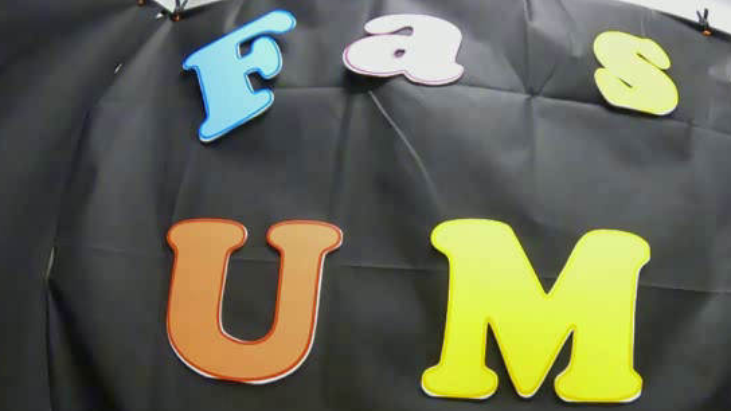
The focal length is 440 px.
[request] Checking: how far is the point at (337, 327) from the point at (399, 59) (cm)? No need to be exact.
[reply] It comes to 56 cm.
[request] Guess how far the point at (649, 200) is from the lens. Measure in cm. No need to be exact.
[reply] Somewhere near 60 cm.
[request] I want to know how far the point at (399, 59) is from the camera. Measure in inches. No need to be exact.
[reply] I'd say 31 in.
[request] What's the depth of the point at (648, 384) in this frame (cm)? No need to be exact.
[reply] 48 cm or so.
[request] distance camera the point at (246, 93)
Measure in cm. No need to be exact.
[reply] The camera is 79 cm from the point at (246, 93).
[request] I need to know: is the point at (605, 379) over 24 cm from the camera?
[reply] Yes
